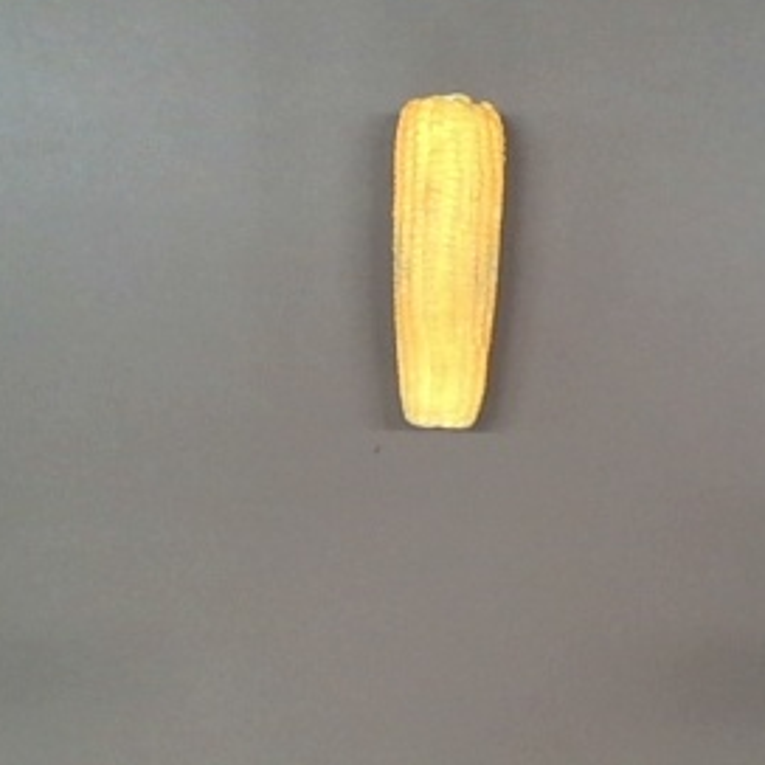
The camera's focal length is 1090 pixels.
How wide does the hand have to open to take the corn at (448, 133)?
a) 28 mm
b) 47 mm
b) 47 mm
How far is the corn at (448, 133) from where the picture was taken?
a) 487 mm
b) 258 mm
a) 487 mm
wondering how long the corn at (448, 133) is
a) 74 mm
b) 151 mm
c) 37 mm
b) 151 mm
